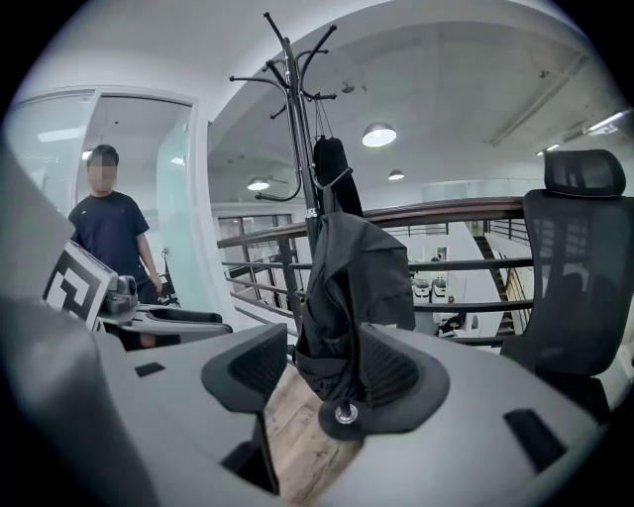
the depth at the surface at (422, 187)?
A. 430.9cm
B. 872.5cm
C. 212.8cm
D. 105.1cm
A.
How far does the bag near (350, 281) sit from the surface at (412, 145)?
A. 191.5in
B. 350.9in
A.
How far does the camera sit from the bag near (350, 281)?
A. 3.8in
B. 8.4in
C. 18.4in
B.
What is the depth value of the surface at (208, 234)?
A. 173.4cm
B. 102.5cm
B.
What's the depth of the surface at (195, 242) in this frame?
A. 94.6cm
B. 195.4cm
A.
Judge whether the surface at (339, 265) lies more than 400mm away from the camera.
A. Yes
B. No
B.
